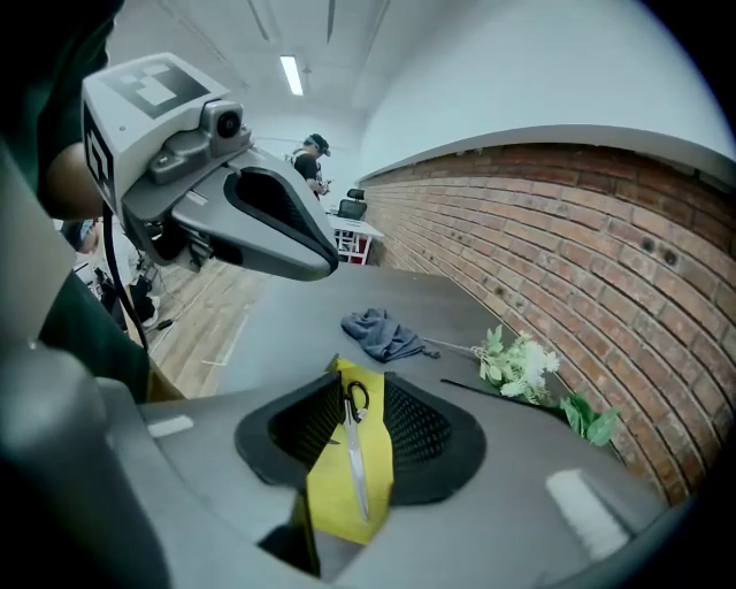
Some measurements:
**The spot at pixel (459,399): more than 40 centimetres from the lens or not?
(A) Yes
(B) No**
B

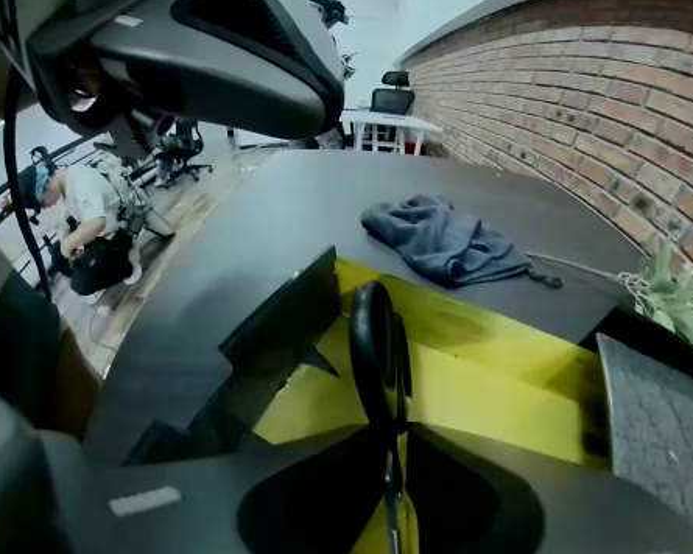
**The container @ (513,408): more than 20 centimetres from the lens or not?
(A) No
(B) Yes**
A

